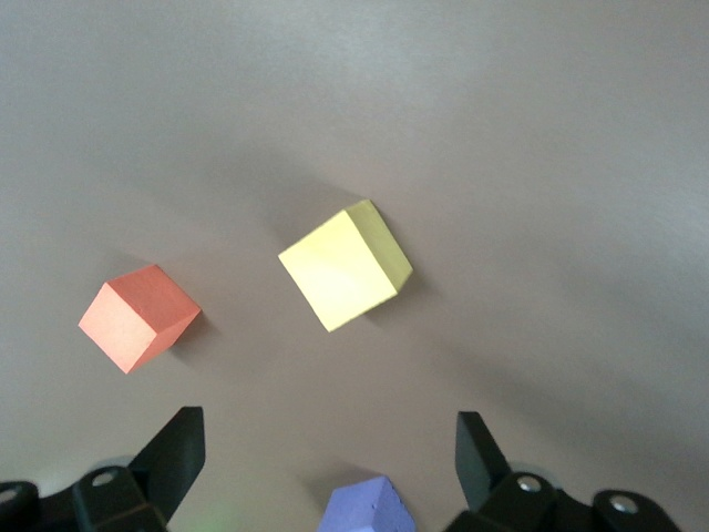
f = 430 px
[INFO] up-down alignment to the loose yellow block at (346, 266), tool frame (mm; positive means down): -54
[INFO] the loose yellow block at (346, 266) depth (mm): 283
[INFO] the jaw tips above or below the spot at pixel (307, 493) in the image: above
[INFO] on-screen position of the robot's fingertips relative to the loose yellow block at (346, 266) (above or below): below
